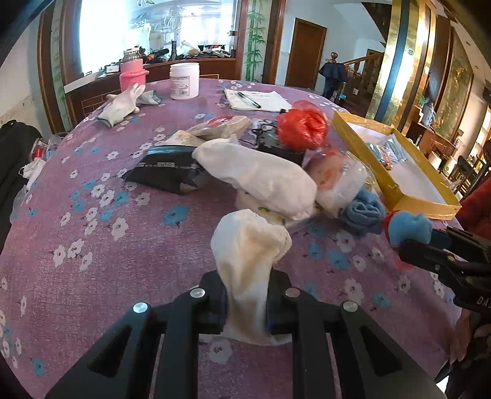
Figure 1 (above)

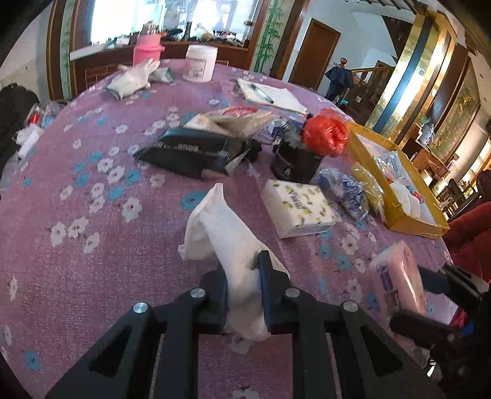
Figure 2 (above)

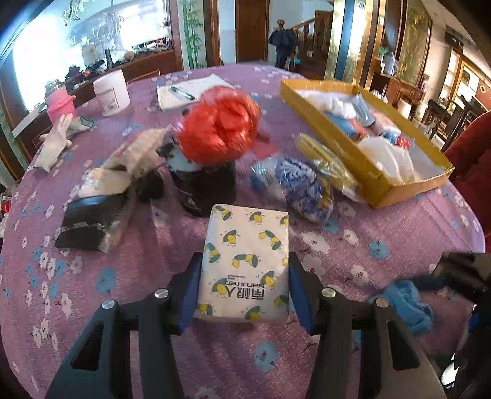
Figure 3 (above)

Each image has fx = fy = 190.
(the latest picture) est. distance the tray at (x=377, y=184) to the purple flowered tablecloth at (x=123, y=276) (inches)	10.1
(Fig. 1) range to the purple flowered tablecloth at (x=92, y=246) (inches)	5.7
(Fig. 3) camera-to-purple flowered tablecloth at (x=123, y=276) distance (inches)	5.2
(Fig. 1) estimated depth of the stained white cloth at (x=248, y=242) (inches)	3.9
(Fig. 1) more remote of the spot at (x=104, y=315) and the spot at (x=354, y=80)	spot at (x=354, y=80)
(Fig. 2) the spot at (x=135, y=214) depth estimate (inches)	6.1
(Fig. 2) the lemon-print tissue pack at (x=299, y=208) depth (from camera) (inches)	6.4
